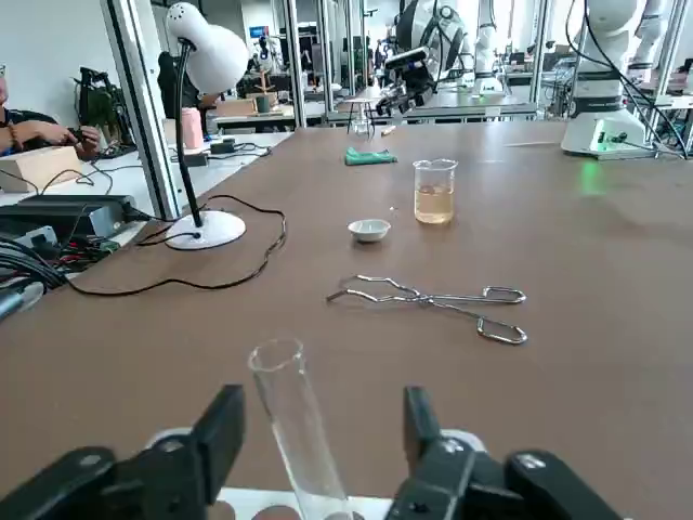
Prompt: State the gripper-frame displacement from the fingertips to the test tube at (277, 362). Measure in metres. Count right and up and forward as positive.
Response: [-0.013, 0.023, -0.022]

